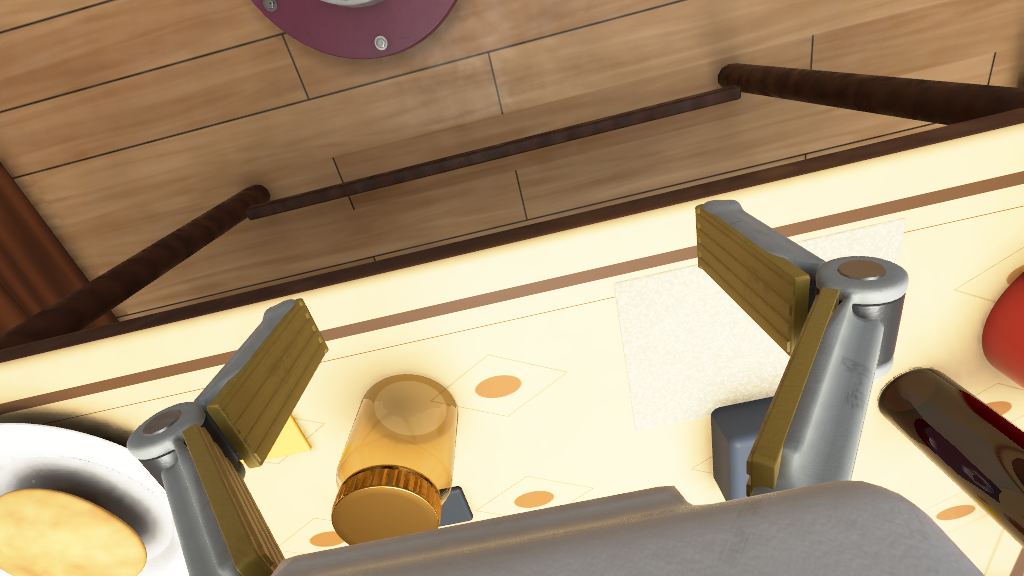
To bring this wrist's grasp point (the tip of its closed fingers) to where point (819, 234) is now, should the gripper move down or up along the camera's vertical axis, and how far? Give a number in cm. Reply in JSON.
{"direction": "up", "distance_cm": 3.7}

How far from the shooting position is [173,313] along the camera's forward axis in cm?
37.8

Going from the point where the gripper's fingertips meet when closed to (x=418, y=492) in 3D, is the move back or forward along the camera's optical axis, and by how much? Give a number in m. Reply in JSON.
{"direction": "forward", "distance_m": 0.129}

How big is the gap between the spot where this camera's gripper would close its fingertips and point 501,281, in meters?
0.181

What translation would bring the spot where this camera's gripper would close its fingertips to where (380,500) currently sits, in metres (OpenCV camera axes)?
(-0.081, 0.140, 0.128)

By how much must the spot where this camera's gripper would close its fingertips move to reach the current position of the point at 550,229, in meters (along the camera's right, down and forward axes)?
(0.033, -0.041, 0.174)

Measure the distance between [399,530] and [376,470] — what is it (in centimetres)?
4.7

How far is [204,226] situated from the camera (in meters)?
0.869

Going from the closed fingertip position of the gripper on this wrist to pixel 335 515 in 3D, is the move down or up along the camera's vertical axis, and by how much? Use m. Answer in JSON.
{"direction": "down", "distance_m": 0.152}

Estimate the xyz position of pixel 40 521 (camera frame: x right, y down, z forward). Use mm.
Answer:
(-399, 198, 393)

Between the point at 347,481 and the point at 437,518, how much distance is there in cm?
6.5

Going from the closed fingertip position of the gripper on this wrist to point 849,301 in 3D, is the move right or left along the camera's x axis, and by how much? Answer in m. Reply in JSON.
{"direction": "right", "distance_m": 0.076}

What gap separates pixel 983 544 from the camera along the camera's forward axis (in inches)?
21.04

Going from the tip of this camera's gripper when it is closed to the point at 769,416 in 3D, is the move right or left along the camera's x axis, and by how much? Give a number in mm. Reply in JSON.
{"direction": "right", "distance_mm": 48}

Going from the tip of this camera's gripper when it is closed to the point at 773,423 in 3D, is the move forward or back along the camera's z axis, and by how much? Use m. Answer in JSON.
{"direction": "back", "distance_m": 0.096}

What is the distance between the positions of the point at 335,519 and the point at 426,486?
0.206 ft

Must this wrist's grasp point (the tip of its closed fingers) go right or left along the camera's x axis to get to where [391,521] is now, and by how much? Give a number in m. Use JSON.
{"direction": "left", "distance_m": 0.076}

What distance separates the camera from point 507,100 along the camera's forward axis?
1.040 metres

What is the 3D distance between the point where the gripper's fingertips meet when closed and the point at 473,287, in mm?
184

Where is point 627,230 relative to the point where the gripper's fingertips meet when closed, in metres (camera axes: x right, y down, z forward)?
(0.089, -0.039, 0.166)
